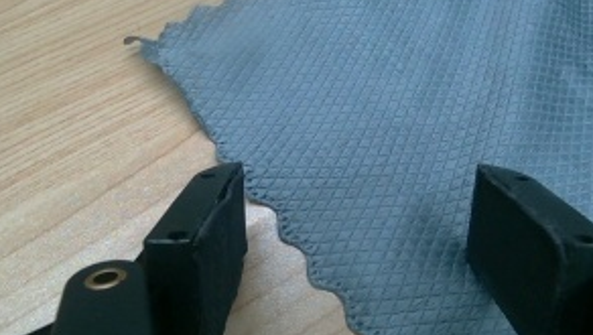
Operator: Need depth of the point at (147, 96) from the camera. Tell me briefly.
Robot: 5.3 inches.
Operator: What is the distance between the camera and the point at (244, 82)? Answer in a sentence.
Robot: Its depth is about 4.9 inches.
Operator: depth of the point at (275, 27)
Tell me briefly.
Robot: 5.5 inches or so.
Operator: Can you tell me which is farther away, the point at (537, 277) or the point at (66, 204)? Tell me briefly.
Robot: The point at (66, 204).
